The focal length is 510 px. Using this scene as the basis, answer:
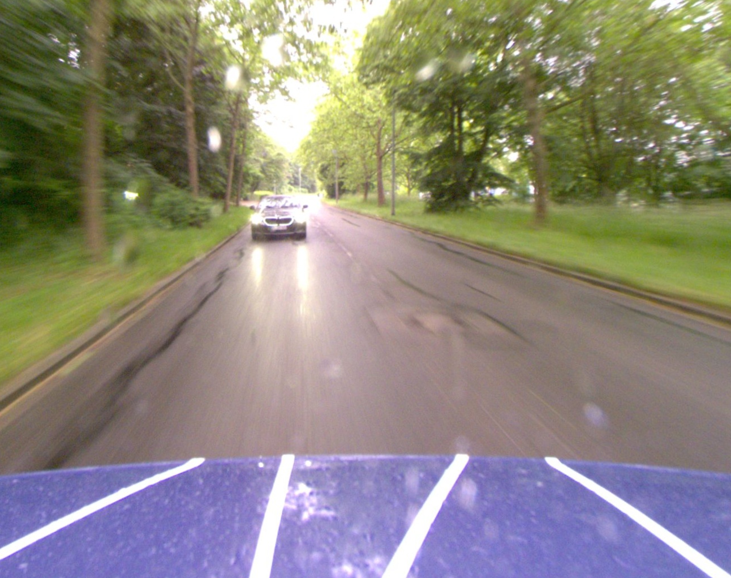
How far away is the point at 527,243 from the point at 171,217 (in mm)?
11964

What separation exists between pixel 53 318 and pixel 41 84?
174 inches

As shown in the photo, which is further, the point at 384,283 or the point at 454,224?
the point at 454,224

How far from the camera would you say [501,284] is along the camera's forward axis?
381 inches

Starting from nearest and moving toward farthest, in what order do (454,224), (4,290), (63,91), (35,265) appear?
(4,290)
(63,91)
(35,265)
(454,224)

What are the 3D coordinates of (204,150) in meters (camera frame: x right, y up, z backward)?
(-10.13, 8.57, -30.23)

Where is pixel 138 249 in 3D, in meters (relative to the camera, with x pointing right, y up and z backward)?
(-5.72, 0.93, -12.27)

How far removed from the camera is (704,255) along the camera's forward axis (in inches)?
430

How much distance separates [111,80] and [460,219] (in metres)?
17.4

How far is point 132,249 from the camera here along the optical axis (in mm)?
12362

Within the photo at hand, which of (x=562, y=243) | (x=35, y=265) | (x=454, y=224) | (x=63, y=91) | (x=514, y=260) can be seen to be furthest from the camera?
(x=454, y=224)

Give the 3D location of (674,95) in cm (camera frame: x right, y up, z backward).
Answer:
(1579, 1019, -2811)

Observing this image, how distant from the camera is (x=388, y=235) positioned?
1874cm

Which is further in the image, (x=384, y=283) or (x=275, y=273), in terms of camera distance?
(x=275, y=273)

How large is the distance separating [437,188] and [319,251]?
17.0 metres

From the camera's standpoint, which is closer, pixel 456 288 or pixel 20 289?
pixel 20 289

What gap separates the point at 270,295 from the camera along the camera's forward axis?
838 centimetres

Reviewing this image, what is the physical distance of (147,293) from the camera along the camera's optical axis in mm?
7890

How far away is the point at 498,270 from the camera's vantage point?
1145 centimetres

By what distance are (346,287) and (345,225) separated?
48.4ft

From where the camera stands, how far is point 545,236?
1500 centimetres

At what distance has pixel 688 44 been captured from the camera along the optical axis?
80.8 ft

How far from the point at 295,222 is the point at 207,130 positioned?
592 inches
